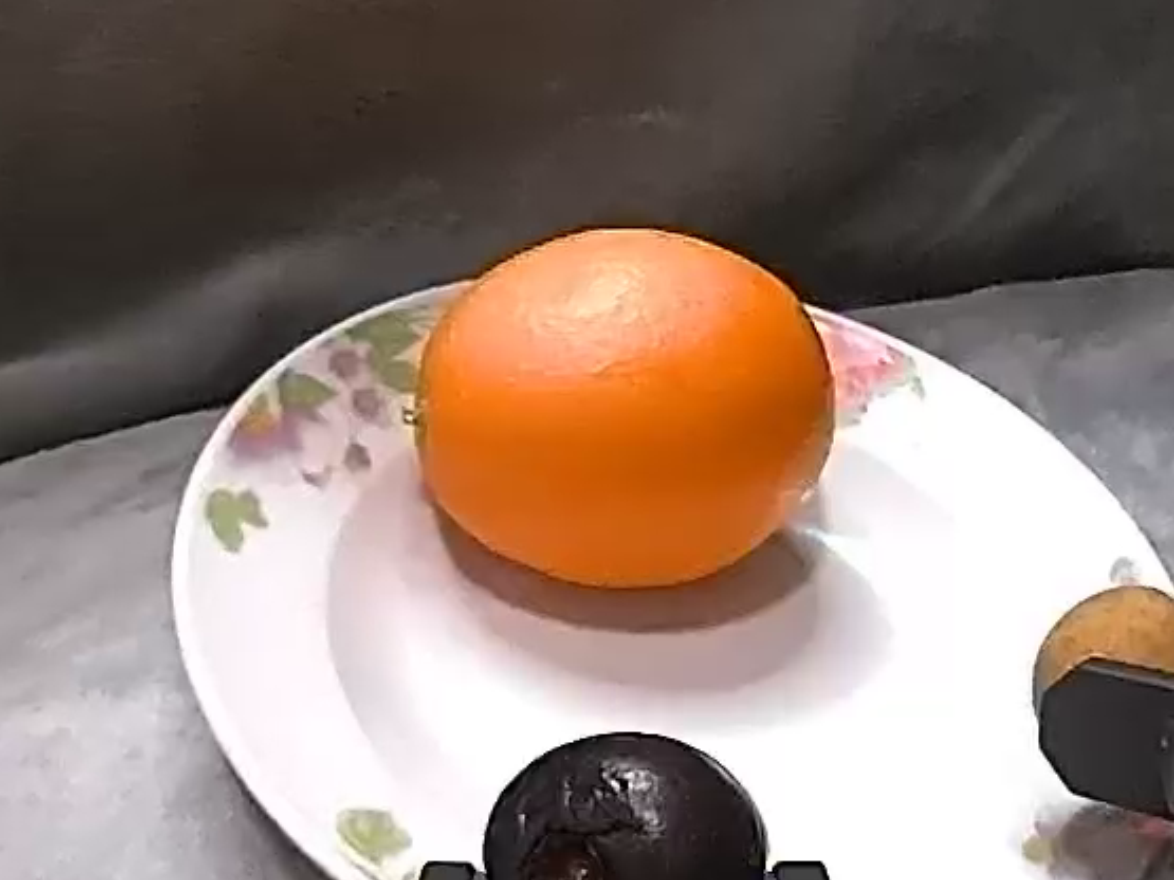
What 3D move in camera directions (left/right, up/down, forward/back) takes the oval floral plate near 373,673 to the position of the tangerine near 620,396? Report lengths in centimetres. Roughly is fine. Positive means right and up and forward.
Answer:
[4, 4, 0]
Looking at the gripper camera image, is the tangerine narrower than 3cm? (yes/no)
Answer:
No
